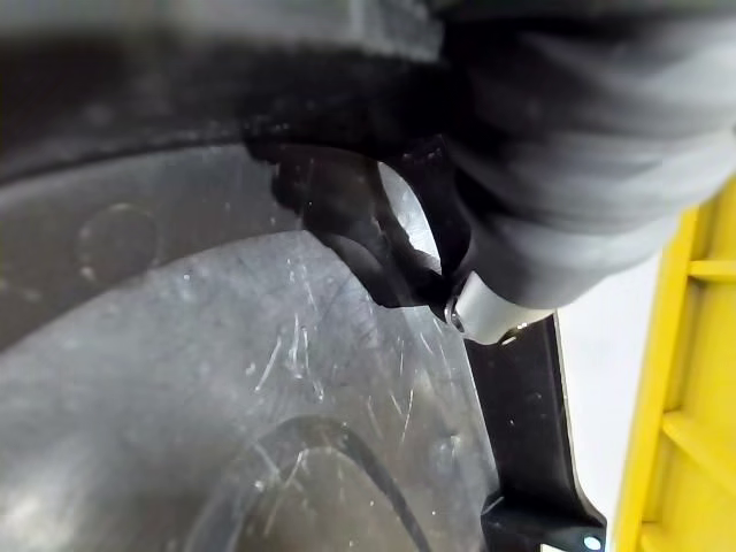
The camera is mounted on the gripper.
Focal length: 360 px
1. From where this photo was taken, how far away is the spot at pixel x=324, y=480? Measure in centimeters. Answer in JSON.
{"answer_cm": 12}
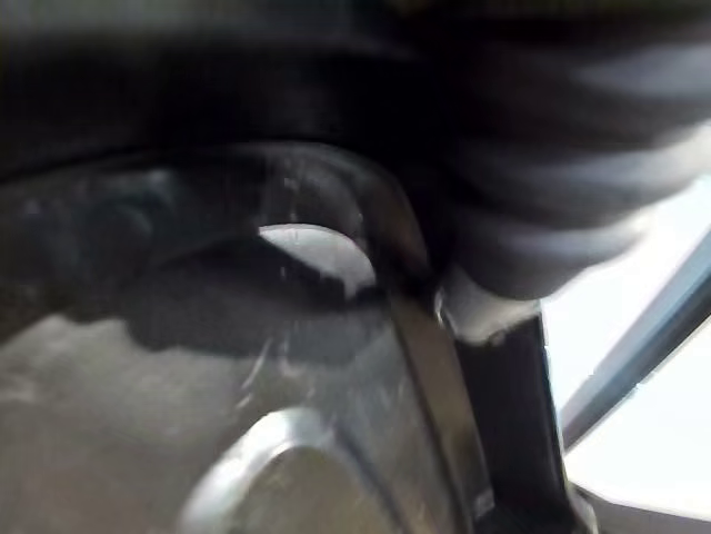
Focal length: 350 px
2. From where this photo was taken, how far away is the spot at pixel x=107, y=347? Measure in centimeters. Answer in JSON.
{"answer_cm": 6}
